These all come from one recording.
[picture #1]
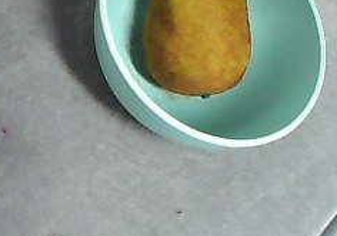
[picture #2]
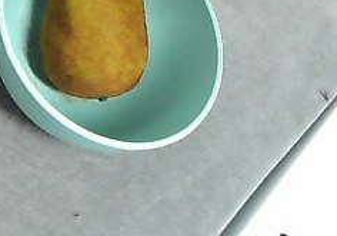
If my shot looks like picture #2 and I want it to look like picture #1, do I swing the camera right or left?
Left.
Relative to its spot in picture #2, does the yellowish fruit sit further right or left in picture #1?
Right.
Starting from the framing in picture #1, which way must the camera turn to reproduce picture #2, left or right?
Right.
